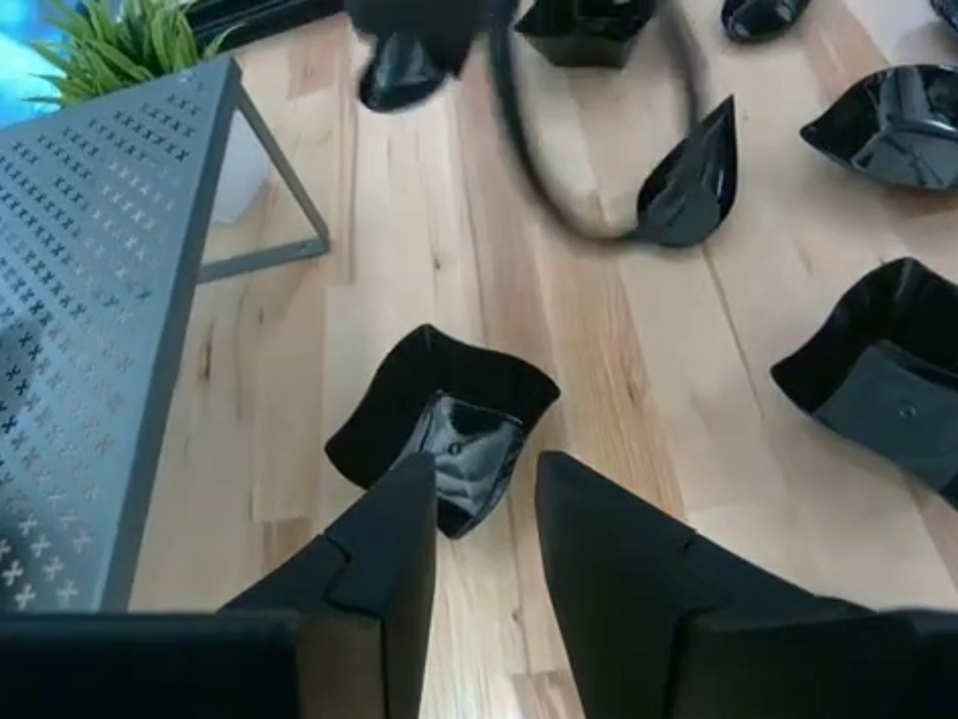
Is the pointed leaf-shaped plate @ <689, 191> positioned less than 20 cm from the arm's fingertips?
No
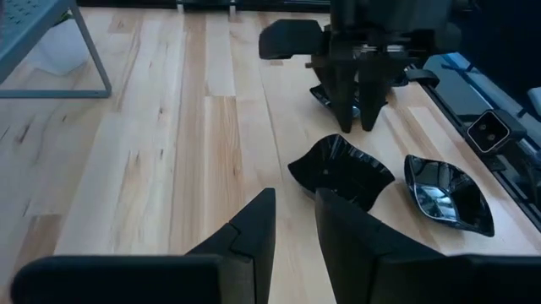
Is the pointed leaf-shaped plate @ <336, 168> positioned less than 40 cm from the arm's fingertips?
Yes
